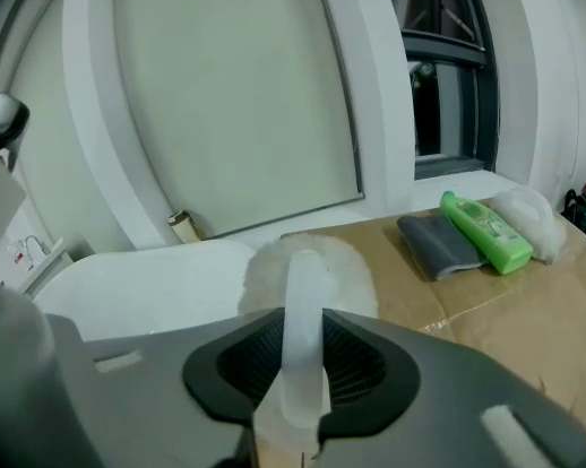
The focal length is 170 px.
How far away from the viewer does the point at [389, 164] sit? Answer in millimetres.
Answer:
397
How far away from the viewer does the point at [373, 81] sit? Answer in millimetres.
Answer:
299
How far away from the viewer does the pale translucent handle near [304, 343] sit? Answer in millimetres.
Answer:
91
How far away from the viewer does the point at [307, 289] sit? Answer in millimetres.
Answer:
106
